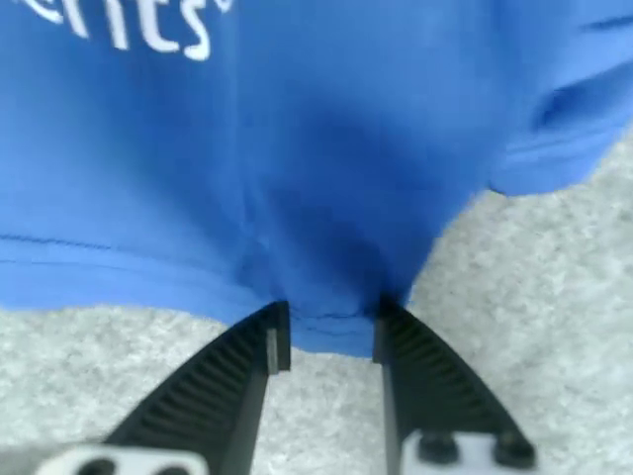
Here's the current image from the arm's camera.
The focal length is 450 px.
- How far from the camera would you say the blue cloth near (119, 24) is?
(1) 10.0 cm
(2) 7.1 cm
(3) 19.7 cm
(4) 14.0 cm
- (1) 10.0 cm
- Along the viewing direction, how far away is the surface at (323, 50)?
(1) 5.3 cm
(2) 10.5 cm
- (2) 10.5 cm
- Estimate the camera's range to the surface at (386, 297).
(1) 13.8 cm
(2) 6.5 cm
- (1) 13.8 cm
- does the camera sit more than 20 cm from the surface at (461, 159)
(1) Yes
(2) No
- (2) No
